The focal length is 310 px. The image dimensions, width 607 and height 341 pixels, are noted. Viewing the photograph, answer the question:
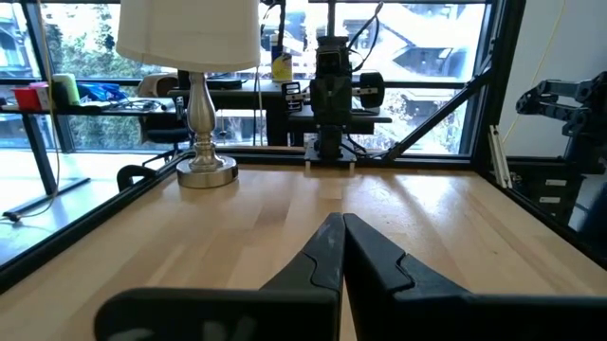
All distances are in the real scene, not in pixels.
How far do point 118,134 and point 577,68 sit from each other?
4.296 meters

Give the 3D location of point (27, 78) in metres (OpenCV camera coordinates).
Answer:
(-3.046, -1.047, 3.327)

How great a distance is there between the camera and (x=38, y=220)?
232.9 centimetres

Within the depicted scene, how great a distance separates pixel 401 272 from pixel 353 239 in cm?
2.3

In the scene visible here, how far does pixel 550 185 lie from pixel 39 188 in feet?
12.193

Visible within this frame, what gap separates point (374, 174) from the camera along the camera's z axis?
28.31 inches

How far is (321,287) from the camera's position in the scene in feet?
0.192

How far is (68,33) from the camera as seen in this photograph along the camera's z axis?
311.4 cm

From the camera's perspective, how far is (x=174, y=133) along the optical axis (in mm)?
2903

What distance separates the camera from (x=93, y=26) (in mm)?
3083

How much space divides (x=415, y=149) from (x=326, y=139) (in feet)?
0.845

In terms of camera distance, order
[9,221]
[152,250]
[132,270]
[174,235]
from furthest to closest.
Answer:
[9,221]
[174,235]
[152,250]
[132,270]

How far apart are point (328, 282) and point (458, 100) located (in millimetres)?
737

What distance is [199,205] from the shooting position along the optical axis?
55.5 cm

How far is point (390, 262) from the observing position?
6.9 cm

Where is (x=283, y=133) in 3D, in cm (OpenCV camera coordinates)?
(-8.3, -14.5, 110.1)

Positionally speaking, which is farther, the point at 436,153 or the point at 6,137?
the point at 6,137

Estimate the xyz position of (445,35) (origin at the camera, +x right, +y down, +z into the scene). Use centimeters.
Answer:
(143.6, -142.9, 314.6)

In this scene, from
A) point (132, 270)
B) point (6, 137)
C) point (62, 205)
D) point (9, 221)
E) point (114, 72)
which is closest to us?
point (132, 270)

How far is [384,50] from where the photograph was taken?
10.562 feet

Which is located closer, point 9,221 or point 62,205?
point 9,221

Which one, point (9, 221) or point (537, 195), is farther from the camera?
point (9, 221)

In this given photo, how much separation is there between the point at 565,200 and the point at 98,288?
946mm
